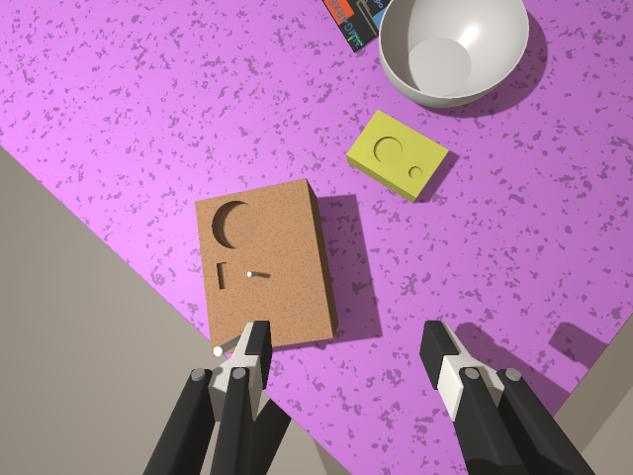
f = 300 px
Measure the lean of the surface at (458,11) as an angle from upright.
41 deg.

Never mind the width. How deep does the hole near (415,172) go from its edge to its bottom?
4 millimetres.

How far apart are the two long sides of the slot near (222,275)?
10 millimetres.

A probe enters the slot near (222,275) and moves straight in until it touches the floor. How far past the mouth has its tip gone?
6 millimetres.

